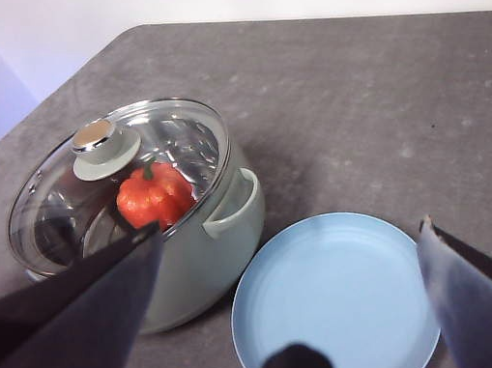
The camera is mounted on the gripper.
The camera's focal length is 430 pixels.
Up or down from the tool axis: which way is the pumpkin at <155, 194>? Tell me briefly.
Move down.
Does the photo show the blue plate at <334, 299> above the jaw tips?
Nope.
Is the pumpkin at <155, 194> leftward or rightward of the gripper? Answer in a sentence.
Aligning the TCP with the pumpkin at <155, 194> requires a shift to the left.
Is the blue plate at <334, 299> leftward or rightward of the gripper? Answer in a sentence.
Aligning the TCP with the blue plate at <334, 299> requires a shift to the right.
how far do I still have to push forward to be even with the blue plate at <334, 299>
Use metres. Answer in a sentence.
In the pointing direction, the distance still to close between the jaws and the blue plate at <334, 299> is 0.233 m.
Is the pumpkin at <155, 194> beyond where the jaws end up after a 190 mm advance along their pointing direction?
yep
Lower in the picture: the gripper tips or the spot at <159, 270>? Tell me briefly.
The spot at <159, 270> is lower in the picture.
